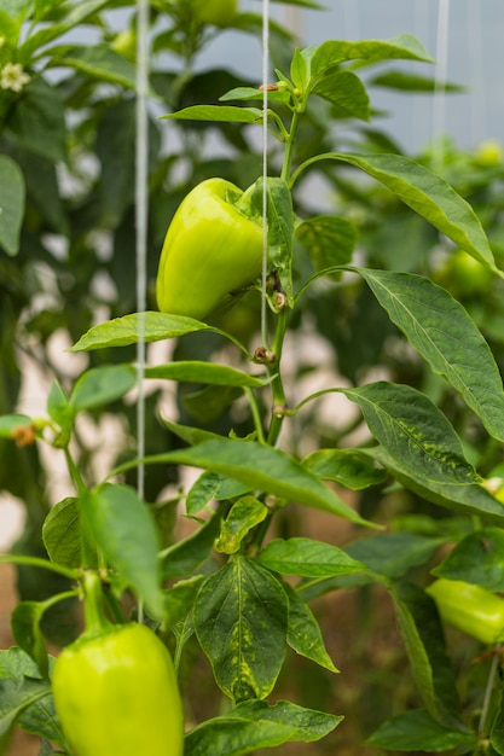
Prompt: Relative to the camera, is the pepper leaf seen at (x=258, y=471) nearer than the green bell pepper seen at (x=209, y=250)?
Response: yes

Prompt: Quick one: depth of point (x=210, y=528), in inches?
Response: 31.5 in

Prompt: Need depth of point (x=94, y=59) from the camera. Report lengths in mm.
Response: 1145 mm

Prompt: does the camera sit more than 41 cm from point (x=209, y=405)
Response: yes

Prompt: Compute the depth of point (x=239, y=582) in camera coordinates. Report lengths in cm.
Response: 83.4 cm

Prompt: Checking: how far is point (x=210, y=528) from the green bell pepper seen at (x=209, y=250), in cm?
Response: 17.4 cm

